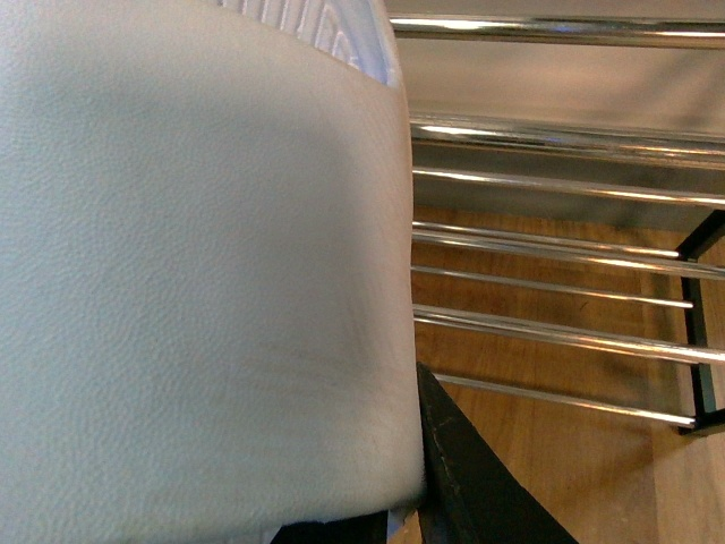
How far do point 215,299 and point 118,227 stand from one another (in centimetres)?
1.6

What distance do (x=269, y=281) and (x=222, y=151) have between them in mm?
20

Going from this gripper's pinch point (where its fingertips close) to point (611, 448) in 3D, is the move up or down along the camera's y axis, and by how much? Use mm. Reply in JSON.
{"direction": "down", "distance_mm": 160}

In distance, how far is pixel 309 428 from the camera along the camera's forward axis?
2.52 inches

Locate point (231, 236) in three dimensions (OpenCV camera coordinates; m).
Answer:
(-0.019, -0.006, 0.064)

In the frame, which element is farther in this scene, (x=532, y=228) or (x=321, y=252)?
(x=532, y=228)

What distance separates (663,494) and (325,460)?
0.535 metres

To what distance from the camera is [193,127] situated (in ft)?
0.214

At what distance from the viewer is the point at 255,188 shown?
0.066m

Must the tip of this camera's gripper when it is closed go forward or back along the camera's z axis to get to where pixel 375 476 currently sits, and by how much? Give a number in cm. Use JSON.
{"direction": "back", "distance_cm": 3.7}

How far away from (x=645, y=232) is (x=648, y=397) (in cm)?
21.6

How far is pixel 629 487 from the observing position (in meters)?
0.460

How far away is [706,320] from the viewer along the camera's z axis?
50.7 centimetres

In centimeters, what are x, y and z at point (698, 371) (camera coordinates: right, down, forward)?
(36.6, 10.2, 48.8)

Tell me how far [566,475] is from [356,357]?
1.628 ft

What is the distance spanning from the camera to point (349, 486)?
61 mm

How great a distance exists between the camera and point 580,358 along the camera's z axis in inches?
20.52

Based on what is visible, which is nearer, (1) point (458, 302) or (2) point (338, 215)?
(2) point (338, 215)

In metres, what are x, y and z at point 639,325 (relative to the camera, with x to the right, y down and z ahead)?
(0.324, 0.057, 0.524)

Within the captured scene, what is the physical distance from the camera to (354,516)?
0.189 ft

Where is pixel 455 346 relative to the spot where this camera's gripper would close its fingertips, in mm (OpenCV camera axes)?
(103, 60, 440)

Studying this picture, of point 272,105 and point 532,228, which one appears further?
point 532,228

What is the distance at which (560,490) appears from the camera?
465mm

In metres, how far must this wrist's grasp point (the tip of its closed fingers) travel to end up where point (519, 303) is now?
0.489

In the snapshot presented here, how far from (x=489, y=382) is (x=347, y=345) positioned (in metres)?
0.482
